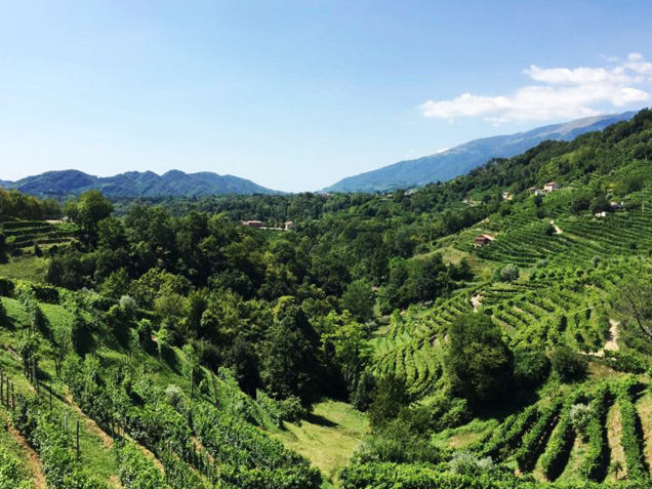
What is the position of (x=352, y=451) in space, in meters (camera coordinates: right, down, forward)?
(1.95, 15.37, 30.45)

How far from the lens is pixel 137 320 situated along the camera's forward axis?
130ft

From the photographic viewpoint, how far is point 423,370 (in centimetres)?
4537

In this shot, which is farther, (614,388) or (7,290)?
(7,290)

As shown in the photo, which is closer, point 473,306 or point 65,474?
point 65,474

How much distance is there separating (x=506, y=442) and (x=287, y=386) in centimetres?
2123

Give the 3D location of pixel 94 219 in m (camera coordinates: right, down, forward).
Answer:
(-40.28, -4.28, 72.25)

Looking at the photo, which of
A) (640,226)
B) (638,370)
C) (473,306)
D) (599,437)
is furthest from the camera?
(640,226)

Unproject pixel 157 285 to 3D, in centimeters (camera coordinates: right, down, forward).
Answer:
(-2497, 609, 6128)

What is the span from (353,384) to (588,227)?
60297 millimetres

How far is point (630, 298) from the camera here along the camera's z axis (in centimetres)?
2777

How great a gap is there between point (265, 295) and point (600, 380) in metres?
55.7

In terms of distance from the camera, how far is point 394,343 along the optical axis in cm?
6289

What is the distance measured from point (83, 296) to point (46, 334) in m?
7.99

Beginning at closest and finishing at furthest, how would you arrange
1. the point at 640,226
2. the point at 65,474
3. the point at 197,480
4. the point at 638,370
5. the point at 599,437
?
1. the point at 65,474
2. the point at 197,480
3. the point at 599,437
4. the point at 638,370
5. the point at 640,226

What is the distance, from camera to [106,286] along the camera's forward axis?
54.4 m

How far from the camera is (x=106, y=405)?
22.6m

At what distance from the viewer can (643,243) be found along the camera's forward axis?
212 ft

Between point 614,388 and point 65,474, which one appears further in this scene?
point 614,388

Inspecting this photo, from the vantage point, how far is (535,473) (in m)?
24.6

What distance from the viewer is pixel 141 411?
77.4 feet

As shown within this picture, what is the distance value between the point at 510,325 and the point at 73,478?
4360 centimetres

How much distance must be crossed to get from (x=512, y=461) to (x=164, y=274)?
53857mm
